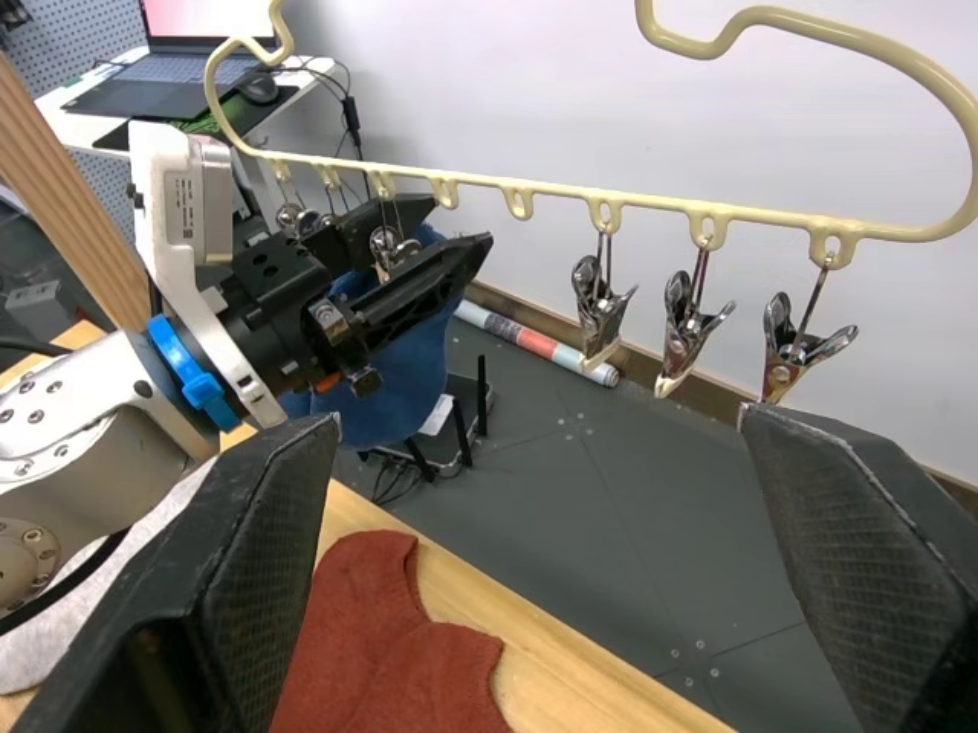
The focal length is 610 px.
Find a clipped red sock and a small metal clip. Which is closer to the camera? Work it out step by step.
Clipped red sock: pixel (364, 607), depth ~ 37.1 cm
Small metal clip: pixel (799, 355), depth ~ 20.3 cm
Comparison: 20.3 < 37.1
Closer to the camera: small metal clip
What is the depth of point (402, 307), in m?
0.240
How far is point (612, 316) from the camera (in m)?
0.228
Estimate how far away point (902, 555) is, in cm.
6.5
